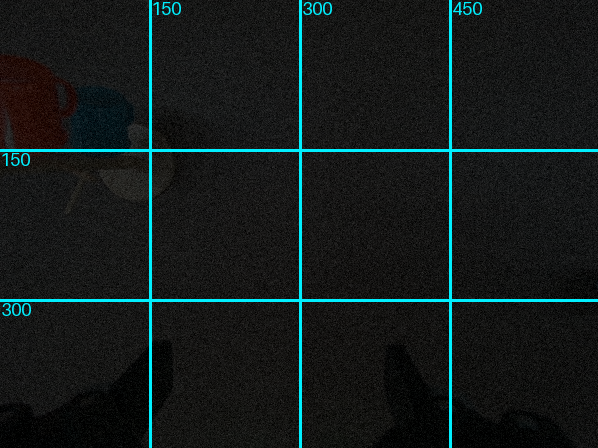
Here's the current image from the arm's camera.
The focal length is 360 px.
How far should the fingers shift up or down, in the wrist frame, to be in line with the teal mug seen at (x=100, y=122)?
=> Around 6.7 inches up, I think.
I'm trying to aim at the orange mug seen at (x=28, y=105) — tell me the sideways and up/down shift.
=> Roughly 9.3 inches to the left and 6.2 inches up.
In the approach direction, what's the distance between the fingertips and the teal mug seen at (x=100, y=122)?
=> Roughly 12.0 inches ahead of the tips.
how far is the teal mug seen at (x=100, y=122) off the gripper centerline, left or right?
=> Should be 9.6 inches to the left.
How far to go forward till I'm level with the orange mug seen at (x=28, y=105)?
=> Around 6.9 inches forward.
